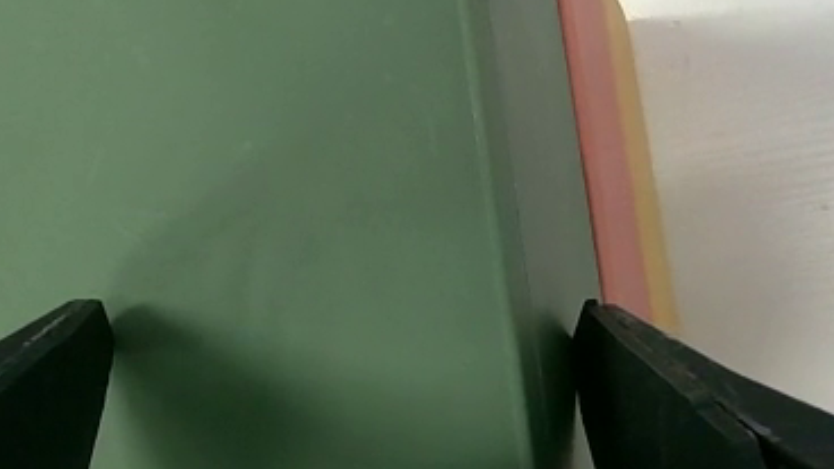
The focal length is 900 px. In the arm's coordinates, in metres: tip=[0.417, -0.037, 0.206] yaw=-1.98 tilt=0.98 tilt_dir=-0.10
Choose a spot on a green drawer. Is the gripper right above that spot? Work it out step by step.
Green drawer: at (216, 73)
Going straight down, the gripper lands at: (336, 320)
Gap right in the picture ≈ -0.016 m
Gap up in the picture ≈ 0.040 m
Picture right, in the arm's axes = (cos(yaw), sin(yaw)) = (cos(-1.98), sin(-1.98)) = (-0.398, -0.917)
Picture up, in the arm's axes = (-sin(yaw), cos(yaw)) = (0.917, -0.398)
Move = gap right × picture right + gap up × picture up = -0.016 × (-0.398, -0.917) + 0.040 × (0.917, -0.398) = (0.043, -0.001) m
Target = tip + move = (0.417, -0.037) + (0.043, -0.001) = (0.460, -0.038) m
Length of the move = √(0.043² + (-0.001)²) = 0.043 m
Lined up (within 0.02 m)? 0.043 ≥ 0.02, so no
